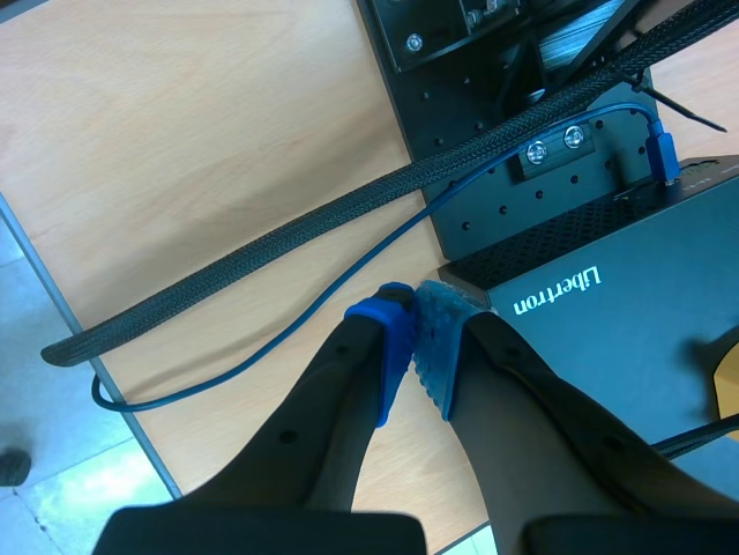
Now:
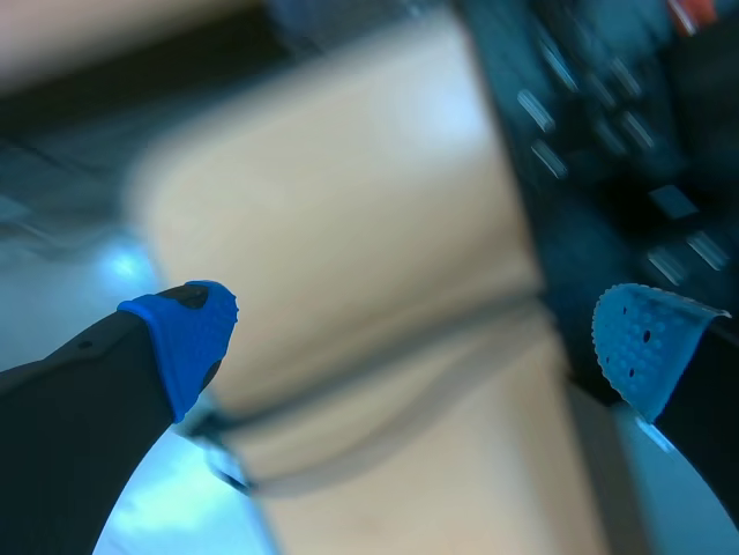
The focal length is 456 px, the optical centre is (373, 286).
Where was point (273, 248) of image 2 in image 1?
[109, 134]
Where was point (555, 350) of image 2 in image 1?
[426, 237]
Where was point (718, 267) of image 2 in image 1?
[576, 145]
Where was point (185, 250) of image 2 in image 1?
[0, 137]
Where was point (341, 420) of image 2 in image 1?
[207, 321]
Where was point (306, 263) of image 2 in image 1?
[150, 150]
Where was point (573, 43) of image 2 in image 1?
out of view
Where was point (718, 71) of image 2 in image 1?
out of view
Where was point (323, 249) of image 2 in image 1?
[169, 134]
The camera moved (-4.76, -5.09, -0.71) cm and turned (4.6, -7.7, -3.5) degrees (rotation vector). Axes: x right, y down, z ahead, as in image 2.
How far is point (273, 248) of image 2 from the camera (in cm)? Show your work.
Match in image 1: (109, 134)
Lens distortion: small
With the camera's turn undone = (109, 134) rotated by (-4.6, 7.7, 3.5) degrees = (198, 169)
Parallax in y = 169 - 248 = -79 px
Pixels from centre = 169 - 286 = -117 px
Depth = (focal length × move down - pixels from centre × move ahead) / parallax = (456 × (-5.09) - (-117) × (-0.71)) / (-79) = (-2321.04 - 83.07) / (-79) = -2404.11 / (-79) = 30.4 cm
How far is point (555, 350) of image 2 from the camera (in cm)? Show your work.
Match in image 1: (426, 237)
Lens distortion: small
With the camera's turn undone = (426, 237) rotated by (-4.6, 7.7, 3.5) degrees = (491, 278)
Parallax in y = 278 - 350 = -72 px
Pixels from centre = 278 - 286 = -8 px
Depth = (focal length × move down - pixels from centre × move ahead) / parallax = (456 × (-5.09) - (-8) × (-0.71)) / (-72) = (-2321.04 - 5.68) / (-72) = -2326.72 / (-72) = 32.3 cm
